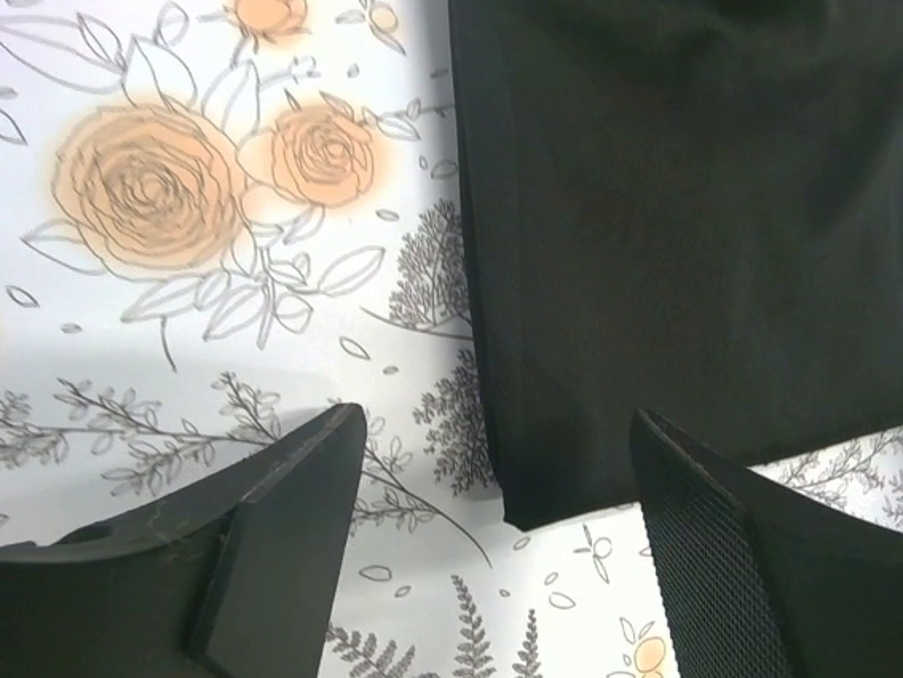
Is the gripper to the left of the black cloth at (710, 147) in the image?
Yes.
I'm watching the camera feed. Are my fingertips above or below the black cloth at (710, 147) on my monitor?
Below.
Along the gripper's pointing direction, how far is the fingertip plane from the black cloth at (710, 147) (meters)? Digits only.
0.103
